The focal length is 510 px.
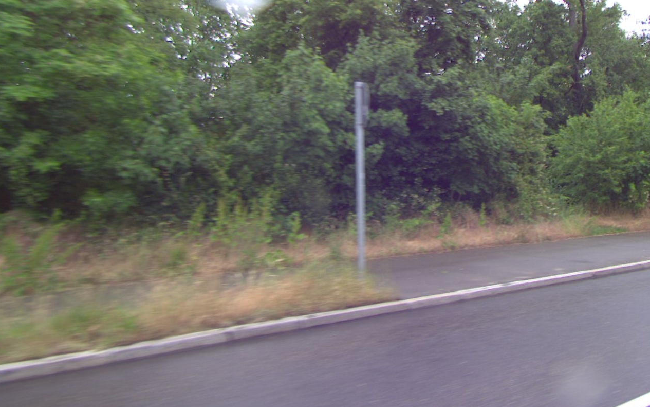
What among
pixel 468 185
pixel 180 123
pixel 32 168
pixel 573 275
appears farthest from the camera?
pixel 468 185

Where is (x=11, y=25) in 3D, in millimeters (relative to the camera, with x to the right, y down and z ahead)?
(-5298, -2933, 9265)

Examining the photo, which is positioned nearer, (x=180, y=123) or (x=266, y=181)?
(x=180, y=123)

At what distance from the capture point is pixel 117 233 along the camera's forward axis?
35.1ft

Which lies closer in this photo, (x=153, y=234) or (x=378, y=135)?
(x=153, y=234)

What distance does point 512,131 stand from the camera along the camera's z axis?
16.3 meters

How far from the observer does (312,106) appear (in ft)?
40.4

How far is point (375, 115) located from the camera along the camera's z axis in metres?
12.7

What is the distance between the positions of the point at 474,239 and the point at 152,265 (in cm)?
771

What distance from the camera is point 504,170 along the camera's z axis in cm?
1483

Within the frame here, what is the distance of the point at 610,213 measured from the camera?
58.6 feet

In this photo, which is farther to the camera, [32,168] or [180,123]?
[180,123]

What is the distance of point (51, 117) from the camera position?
10172 mm

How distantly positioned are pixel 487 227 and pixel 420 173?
2493mm

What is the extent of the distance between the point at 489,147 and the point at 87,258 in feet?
33.0

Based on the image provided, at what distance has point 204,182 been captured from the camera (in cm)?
1165

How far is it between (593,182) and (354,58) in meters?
10.5

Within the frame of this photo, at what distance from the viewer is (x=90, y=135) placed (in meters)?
10.0

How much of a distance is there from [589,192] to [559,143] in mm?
2040

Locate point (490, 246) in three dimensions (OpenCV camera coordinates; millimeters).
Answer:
(4138, 1031, 12291)

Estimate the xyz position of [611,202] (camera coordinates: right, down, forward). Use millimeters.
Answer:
(11052, 8, 18351)

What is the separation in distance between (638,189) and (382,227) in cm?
1112

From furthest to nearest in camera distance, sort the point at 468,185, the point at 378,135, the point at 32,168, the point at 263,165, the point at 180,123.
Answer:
the point at 468,185, the point at 378,135, the point at 263,165, the point at 180,123, the point at 32,168
